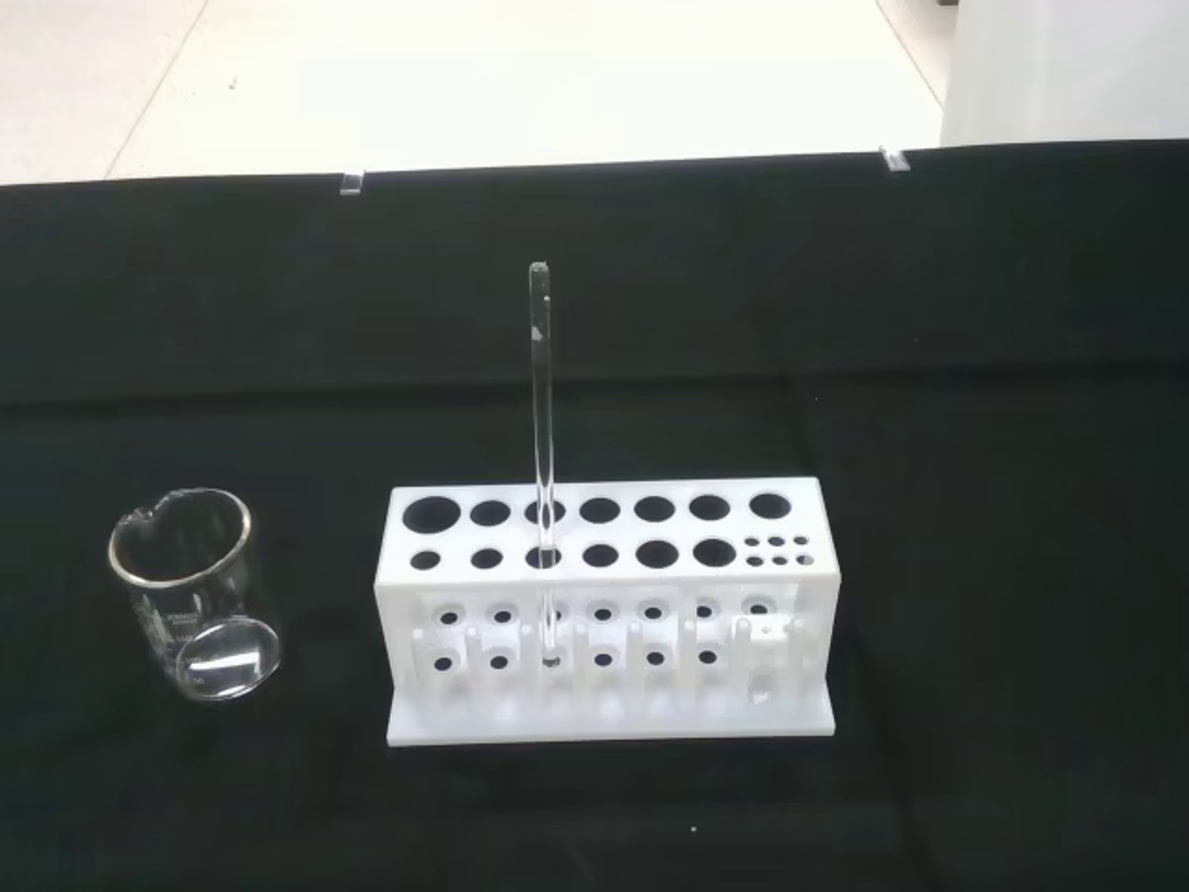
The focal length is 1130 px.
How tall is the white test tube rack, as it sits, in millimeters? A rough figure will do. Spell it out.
Eighty-eight millimetres.
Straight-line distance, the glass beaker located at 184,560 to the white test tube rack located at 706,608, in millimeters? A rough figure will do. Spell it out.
Two hundred seventy-seven millimetres.
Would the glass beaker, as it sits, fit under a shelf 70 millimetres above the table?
No.
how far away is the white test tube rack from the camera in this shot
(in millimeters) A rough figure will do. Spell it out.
Five hundred eighty-three millimetres.
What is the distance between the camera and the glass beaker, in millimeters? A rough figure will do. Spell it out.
Six hundred seven millimetres.
